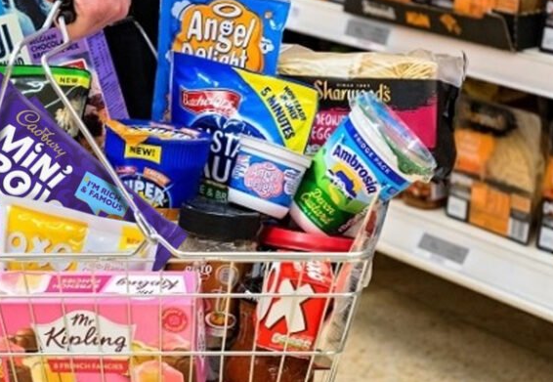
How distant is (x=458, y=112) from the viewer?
210cm

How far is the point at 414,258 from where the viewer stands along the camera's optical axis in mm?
2172

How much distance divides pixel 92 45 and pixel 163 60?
0.28 feet

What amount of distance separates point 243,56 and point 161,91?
3.9 inches

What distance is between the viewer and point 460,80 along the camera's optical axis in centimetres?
106

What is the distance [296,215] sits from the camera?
3.30 feet

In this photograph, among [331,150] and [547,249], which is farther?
[547,249]

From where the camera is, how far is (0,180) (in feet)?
3.13

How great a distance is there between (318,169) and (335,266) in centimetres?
9

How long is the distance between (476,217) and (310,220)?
1169 mm

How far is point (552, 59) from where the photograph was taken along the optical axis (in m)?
1.88

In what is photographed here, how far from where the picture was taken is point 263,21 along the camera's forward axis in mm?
1075

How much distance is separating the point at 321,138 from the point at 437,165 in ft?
0.38

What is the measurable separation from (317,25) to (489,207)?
54 cm

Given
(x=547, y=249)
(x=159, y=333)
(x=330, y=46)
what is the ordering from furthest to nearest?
(x=330, y=46) → (x=547, y=249) → (x=159, y=333)

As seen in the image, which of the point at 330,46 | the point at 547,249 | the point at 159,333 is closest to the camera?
the point at 159,333

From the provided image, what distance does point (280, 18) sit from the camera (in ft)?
3.51

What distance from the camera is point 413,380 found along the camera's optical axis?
207cm

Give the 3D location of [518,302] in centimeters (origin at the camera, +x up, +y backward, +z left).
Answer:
(-20, -199, -44)

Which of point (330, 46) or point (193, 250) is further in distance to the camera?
point (330, 46)

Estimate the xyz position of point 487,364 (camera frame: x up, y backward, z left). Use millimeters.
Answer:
(-340, -2122, -412)

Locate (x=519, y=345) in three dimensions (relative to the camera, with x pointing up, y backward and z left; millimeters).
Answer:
(-312, -2193, -490)
